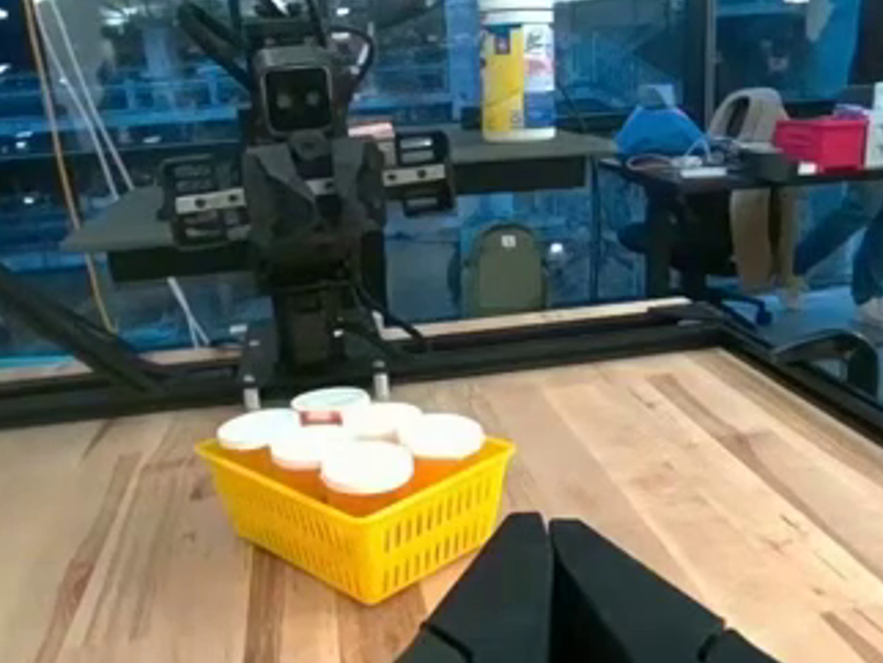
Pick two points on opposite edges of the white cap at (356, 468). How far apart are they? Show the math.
Physical span ≈ 4.2 cm
Endpoints: (324, 468), (412, 468)
Span in the image = 412 − 324 = 88 px
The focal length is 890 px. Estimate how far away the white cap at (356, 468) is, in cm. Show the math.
Distance = focal length × physical span / span in the image = 890 × 4.2 / 88 = 42.5 cm
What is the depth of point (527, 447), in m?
0.617
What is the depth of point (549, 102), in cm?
128.9
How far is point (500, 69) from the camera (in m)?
1.260
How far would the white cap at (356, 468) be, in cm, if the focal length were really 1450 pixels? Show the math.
Distance = focal length × physical span / span in the image = 1450 × 4.2 / 88 = 69.2 cm
